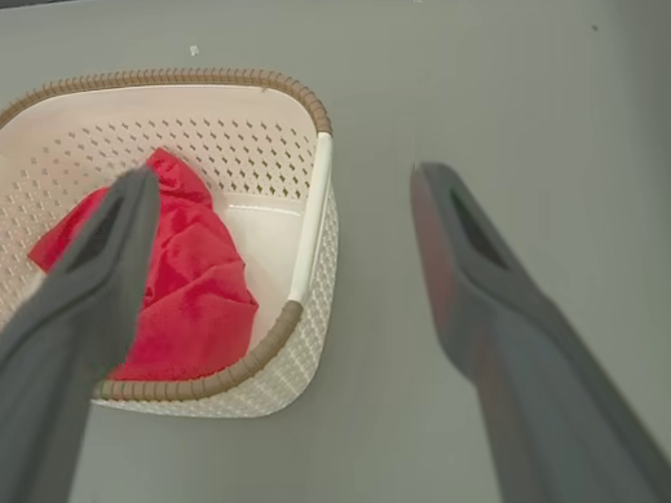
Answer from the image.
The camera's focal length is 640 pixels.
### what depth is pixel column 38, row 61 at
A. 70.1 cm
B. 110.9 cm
A

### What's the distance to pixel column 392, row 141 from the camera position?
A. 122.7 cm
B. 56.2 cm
B

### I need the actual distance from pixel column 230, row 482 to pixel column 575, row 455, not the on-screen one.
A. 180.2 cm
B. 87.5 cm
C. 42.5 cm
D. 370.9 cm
C

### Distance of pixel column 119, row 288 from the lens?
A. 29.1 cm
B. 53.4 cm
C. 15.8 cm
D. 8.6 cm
D

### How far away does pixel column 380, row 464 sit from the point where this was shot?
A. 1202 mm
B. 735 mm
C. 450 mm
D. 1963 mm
C

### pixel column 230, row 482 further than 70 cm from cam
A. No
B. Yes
A

